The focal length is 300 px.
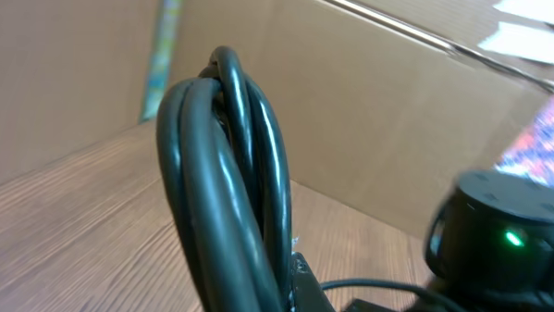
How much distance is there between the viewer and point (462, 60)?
57.6cm

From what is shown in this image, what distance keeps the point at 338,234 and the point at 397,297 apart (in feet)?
0.558

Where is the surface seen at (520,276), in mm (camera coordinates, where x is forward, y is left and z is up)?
(157, -131, -65)

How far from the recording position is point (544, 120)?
587 millimetres

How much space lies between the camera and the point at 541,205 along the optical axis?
154 millimetres

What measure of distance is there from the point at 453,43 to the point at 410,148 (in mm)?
230

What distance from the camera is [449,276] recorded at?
17.8 centimetres

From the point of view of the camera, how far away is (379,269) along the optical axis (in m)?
0.621

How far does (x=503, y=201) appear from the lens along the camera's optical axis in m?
0.156

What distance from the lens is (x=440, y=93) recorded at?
0.610 m

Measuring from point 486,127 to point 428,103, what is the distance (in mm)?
127

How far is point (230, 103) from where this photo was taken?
0.082 metres

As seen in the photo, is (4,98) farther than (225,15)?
No

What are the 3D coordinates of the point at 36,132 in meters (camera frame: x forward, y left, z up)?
(0.514, 0.408, 0.039)

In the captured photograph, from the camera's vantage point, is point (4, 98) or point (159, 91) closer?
point (4, 98)

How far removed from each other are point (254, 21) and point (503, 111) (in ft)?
1.803

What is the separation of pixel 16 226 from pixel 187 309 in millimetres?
280

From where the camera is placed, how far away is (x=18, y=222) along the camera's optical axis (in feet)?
1.468

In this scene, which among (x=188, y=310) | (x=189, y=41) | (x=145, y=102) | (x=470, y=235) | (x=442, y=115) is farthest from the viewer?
(x=145, y=102)

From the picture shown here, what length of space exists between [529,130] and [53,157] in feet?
3.093

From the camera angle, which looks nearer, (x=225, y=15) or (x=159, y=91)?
(x=225, y=15)

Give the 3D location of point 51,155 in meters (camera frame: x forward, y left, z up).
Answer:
(0.564, 0.421, 0.002)

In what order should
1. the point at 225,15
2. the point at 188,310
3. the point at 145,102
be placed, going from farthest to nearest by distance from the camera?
1. the point at 145,102
2. the point at 225,15
3. the point at 188,310
